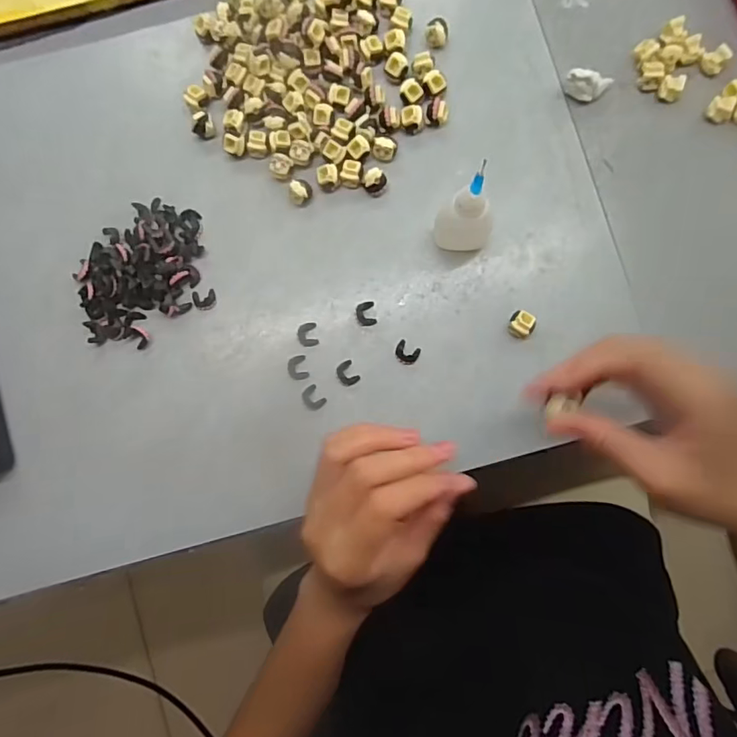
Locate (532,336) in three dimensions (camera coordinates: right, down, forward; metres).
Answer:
(0.109, -0.021, 0.340)

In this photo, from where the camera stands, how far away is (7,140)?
0.375 m

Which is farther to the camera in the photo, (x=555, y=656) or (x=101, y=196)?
(x=555, y=656)

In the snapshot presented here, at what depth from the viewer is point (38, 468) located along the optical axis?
35.6cm

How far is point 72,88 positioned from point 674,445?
46.0 cm

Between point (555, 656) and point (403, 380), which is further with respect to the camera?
point (555, 656)

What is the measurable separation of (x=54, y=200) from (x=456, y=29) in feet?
1.023

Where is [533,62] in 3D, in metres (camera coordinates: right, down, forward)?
(0.116, -0.214, 0.358)

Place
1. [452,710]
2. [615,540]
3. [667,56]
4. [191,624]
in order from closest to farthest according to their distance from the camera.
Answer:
[667,56] → [615,540] → [452,710] → [191,624]

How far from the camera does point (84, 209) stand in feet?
1.204

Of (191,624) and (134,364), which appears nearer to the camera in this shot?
(134,364)

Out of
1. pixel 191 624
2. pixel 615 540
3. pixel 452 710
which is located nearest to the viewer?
pixel 615 540

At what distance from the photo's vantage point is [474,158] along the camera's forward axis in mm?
357

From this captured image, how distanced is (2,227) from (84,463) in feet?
0.598

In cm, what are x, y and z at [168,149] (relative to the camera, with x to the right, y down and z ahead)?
(-14.5, -15.9, 37.0)

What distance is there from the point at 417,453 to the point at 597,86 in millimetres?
277

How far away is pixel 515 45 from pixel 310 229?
19.4 cm

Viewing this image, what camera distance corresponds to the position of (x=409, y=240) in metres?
0.353

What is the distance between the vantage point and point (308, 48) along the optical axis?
35.3 centimetres

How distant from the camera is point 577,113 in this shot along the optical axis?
0.354m

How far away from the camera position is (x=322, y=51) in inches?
13.97

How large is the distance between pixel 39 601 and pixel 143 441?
0.935 m

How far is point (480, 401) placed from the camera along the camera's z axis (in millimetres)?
338
